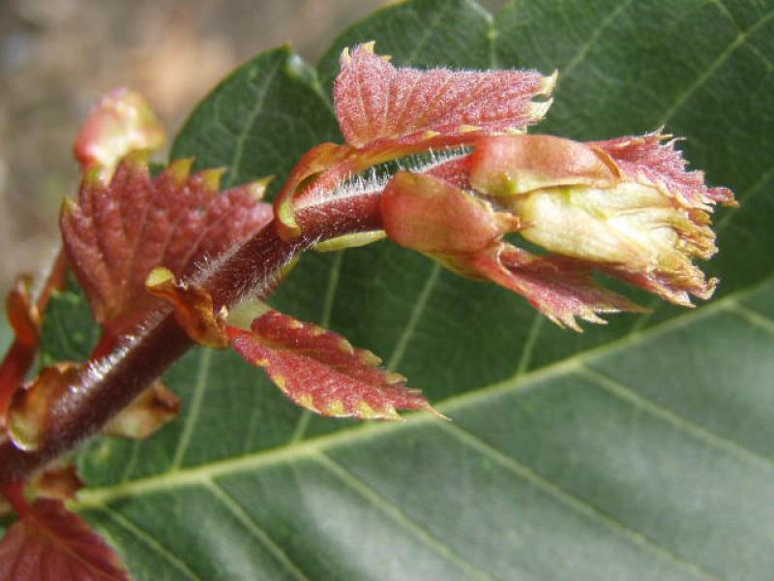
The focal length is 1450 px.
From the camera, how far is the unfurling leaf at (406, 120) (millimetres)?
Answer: around 86 mm
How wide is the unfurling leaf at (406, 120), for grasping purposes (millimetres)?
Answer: around 7 mm
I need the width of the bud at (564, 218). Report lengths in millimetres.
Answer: around 10 mm
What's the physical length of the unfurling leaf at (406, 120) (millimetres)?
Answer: around 18 mm
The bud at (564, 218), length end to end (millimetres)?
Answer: around 19 mm
